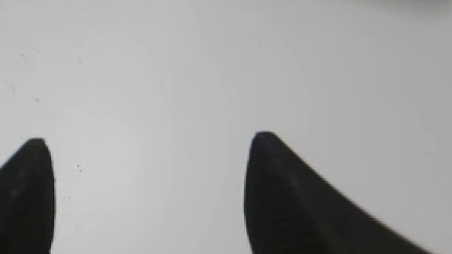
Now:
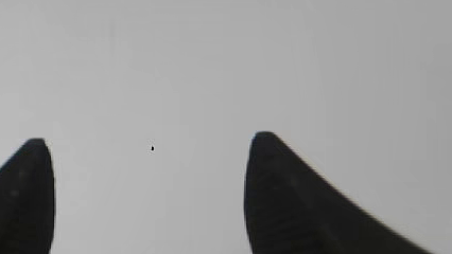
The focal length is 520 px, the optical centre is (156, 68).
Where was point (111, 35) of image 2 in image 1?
[257, 48]
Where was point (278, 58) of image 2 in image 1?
[430, 122]
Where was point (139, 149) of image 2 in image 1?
hidden
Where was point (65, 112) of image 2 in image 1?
[193, 110]
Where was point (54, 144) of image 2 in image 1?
[175, 137]
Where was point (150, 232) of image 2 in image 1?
[246, 253]
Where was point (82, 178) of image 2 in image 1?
[193, 177]
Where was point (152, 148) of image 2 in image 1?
hidden
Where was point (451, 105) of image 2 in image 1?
out of view
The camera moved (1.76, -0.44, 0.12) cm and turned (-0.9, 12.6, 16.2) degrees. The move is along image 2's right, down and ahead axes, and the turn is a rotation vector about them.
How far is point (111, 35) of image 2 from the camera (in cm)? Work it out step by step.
Match in image 1: (257, 48)
Lens distortion: small
Corrected for the turn = (257, 48) rotated by (0.9, -12.6, -16.2) degrees = (132, 29)
Shift in x = 132 - 111 = 21 px
Pixels from centre = 132 - 156 = -24 px
Depth = (focal length * move right - pixels from centre * move ahead) / shift = (520 * 1.76 - (-24) * 0.12) / 21 = (915.2 - (-2.88)) / 21 = 918.08 / 21 = 43.7 cm
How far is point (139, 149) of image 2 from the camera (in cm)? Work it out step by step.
Match in image 1: hidden, so can't triangulate
Depth by eye ~ 37.1 cm
